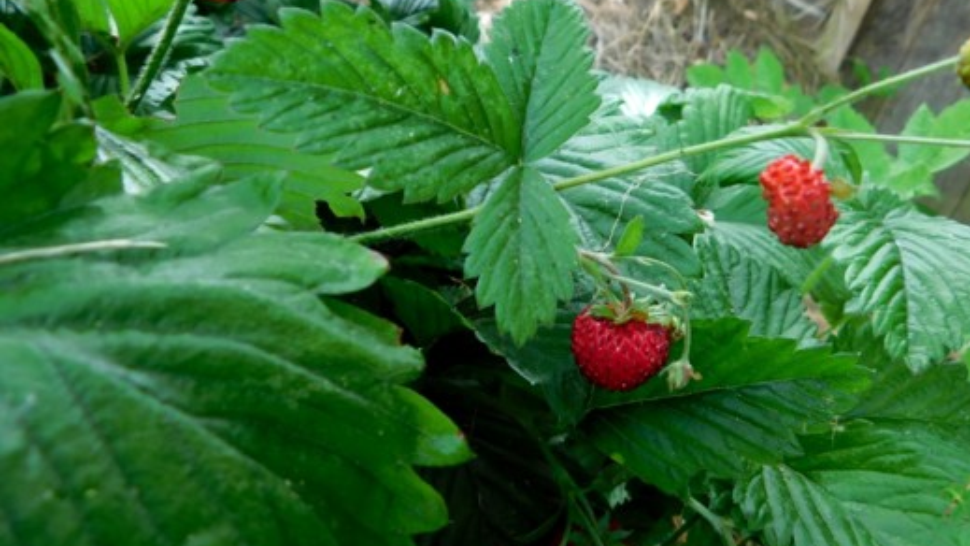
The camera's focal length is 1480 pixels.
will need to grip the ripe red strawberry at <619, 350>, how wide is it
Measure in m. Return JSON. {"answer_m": 0.015}
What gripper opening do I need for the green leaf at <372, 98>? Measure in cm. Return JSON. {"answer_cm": 2.3}
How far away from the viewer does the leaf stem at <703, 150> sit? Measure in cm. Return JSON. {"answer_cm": 22.9}
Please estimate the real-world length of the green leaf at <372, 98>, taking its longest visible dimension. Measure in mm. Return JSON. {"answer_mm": 48}
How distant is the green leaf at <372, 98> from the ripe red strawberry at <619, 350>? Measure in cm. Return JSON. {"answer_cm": 5.6}
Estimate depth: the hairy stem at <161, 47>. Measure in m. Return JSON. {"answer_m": 0.251}
